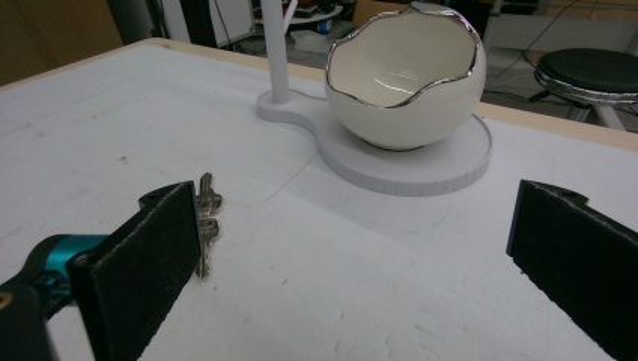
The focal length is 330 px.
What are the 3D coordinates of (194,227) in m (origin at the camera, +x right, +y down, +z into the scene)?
(-0.034, 0.013, 0.091)

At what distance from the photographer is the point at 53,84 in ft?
1.55

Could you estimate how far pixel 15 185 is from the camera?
0.968 feet

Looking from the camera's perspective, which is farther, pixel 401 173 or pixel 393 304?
pixel 401 173

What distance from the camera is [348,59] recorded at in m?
0.32

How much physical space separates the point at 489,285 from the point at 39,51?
5.144 ft

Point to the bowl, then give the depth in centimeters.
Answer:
(407, 74), 32.9 centimeters

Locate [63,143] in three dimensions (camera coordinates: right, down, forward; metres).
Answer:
(-0.274, -0.039, 0.349)

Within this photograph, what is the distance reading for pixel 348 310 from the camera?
197mm

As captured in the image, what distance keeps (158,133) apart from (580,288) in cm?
37.7

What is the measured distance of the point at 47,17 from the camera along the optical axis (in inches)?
45.68

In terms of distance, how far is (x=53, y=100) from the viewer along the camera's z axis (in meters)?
0.43

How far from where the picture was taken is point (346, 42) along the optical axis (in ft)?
1.01

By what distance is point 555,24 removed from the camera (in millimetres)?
1818

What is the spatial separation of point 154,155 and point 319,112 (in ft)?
0.58

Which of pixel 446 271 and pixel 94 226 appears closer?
pixel 446 271

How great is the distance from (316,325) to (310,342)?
0.033 feet

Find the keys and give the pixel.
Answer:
(206,218)

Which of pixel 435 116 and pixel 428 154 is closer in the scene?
pixel 435 116
